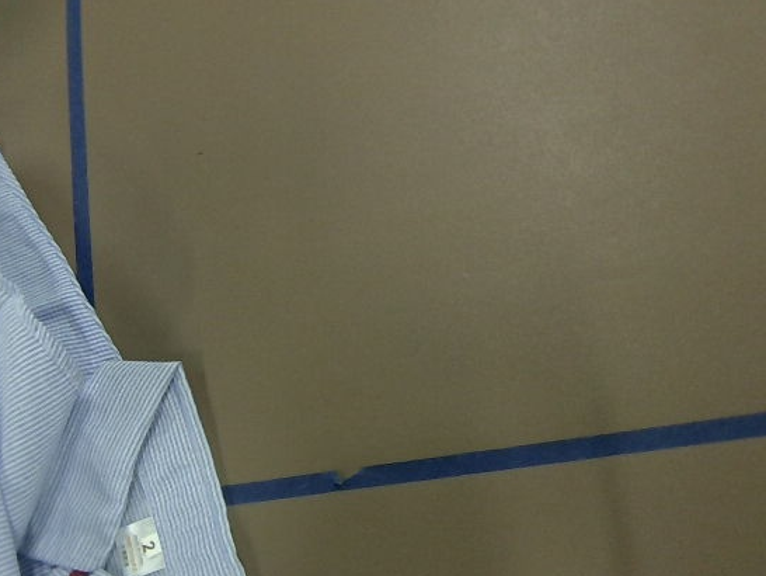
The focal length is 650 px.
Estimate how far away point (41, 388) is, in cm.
31.7
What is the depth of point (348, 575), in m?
0.30
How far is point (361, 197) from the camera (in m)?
0.33
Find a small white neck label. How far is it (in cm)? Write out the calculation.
Position in the image: (138, 544)
Edges: (131, 524), (146, 573)
Size in the image = sqrt((146 - 131)^2 + (573 - 524)^2) = 51 px
Actual size: about 2.4 cm
Depth = focal length * actual size / size in the image = 650 * 2.4 / 51 = 30.6 cm
